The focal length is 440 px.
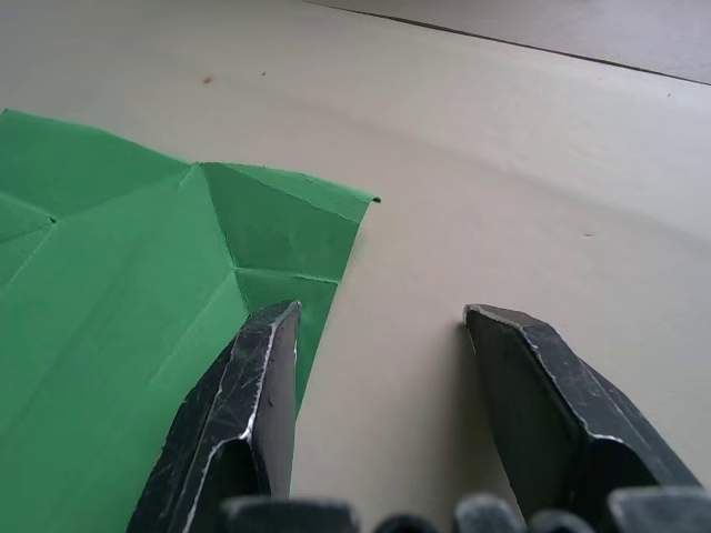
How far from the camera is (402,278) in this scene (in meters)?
0.11

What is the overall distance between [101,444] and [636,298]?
128 mm

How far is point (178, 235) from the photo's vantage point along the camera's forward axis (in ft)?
0.42

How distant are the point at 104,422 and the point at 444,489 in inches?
3.08

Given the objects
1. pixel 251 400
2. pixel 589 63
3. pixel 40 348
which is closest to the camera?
pixel 251 400

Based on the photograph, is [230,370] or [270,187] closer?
[230,370]

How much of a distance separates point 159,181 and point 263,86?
0.174ft

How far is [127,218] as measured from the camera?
0.439ft

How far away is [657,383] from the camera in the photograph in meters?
0.09

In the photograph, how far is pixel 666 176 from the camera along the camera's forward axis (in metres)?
0.11

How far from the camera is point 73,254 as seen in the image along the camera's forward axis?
130 millimetres

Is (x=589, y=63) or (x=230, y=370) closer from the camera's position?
(x=230, y=370)

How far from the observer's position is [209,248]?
0.12 m

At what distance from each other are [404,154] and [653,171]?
0.07 metres

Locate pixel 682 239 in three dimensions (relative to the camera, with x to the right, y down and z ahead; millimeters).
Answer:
(79, -6, 104)

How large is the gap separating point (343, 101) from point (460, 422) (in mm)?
108

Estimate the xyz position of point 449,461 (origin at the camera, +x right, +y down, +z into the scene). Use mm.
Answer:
(19, 40, 88)

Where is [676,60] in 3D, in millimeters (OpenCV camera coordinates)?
(99, -63, 134)

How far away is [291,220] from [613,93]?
0.10 metres

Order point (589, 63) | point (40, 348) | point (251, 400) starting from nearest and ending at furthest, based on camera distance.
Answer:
point (251, 400) → point (40, 348) → point (589, 63)

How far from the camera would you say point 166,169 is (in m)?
0.14

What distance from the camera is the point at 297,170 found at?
13.2cm

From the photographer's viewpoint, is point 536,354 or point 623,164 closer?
point 536,354
